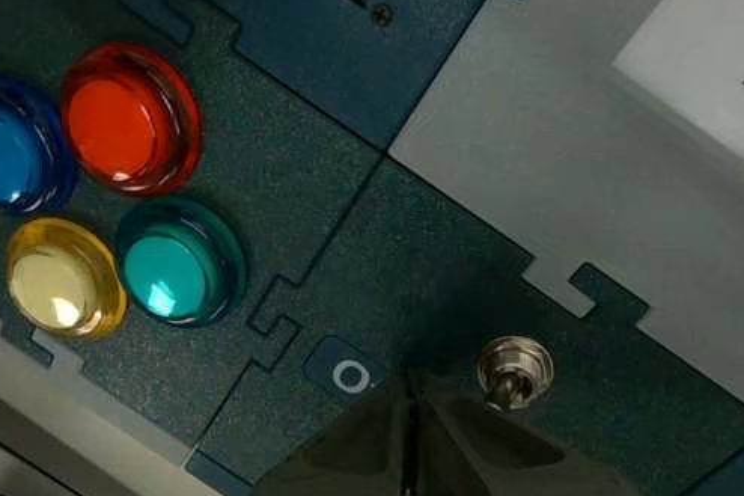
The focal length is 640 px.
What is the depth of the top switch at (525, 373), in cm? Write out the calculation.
Physical size: about 1.7 cm
Edge pixels: (476, 373), (553, 373)
Size in the image = 553 - 476 = 77 px
Depth = focal length * physical size / size in the image = 640 * 1.7 / 77 = 14.1 cm
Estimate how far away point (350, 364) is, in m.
0.15
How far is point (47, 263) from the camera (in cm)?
15.2
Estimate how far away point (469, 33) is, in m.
0.12
